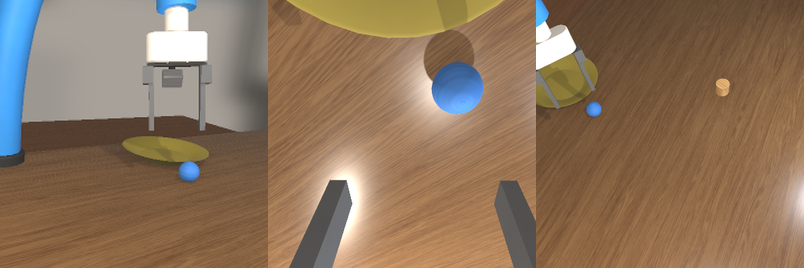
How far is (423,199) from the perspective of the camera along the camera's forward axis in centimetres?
32.4

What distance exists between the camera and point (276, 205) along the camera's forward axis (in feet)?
1.02

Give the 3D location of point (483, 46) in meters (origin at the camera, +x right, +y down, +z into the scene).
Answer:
(0.064, -0.068, 0.181)

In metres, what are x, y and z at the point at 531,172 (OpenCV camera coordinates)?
(0.170, 0.050, 0.295)

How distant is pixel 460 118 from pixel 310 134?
0.477 ft

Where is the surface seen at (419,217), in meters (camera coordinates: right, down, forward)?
(0.027, 0.128, 0.357)

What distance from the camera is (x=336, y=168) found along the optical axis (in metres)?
0.27

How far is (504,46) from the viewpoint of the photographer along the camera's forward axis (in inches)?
7.12

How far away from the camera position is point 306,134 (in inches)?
9.21

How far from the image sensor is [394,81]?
0.652ft

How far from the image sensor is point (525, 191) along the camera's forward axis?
324 millimetres

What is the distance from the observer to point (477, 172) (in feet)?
0.95

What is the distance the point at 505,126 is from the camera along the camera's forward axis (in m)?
0.24
